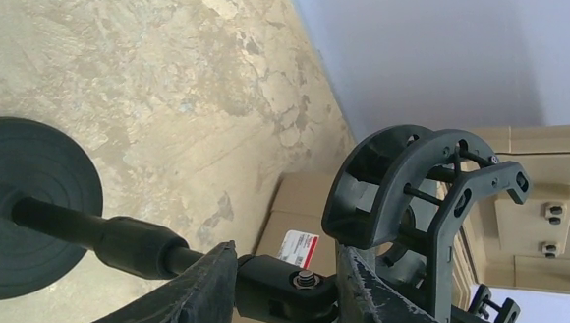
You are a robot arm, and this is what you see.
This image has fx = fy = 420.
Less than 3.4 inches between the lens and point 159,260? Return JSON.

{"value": false}

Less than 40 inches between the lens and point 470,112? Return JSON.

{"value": true}

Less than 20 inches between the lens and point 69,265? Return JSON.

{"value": true}

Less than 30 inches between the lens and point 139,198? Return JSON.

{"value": true}

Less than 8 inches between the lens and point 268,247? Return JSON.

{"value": false}

